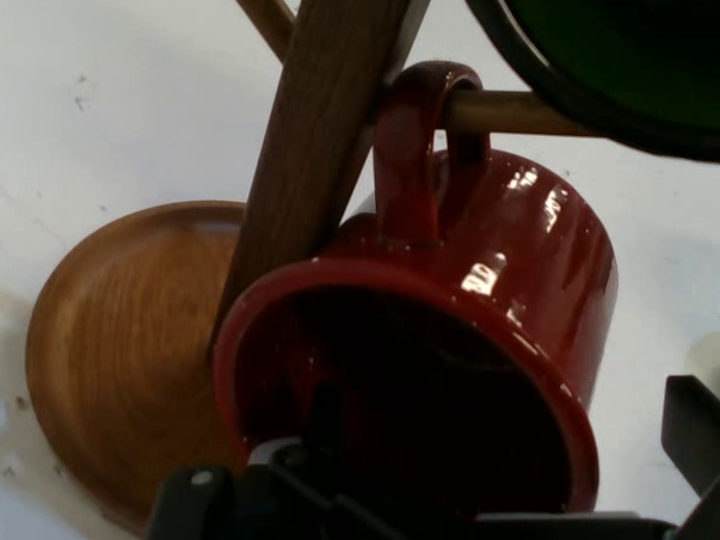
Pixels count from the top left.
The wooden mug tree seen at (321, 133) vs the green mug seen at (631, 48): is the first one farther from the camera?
Yes
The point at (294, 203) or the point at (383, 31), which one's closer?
point at (383, 31)
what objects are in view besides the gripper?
red mug, wooden rack, wooden plate, green dish or mug
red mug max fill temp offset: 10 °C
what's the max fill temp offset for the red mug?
10 °C
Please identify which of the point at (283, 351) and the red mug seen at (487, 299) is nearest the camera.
red mug seen at (487, 299)
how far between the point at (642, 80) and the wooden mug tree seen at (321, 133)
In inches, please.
3
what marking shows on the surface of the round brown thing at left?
wood grain
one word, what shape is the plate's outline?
round
